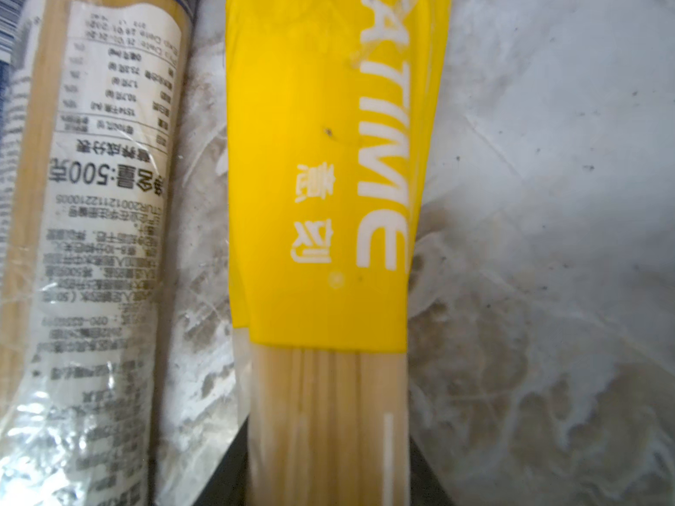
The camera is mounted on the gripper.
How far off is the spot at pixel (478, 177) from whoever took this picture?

10.7 cm

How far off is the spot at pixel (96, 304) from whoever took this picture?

9.4 cm

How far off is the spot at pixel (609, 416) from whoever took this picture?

9.5 cm

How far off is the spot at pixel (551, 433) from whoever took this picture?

9.6 cm

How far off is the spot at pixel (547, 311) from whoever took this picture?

10.0 cm

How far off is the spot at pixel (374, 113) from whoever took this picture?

7.2 cm

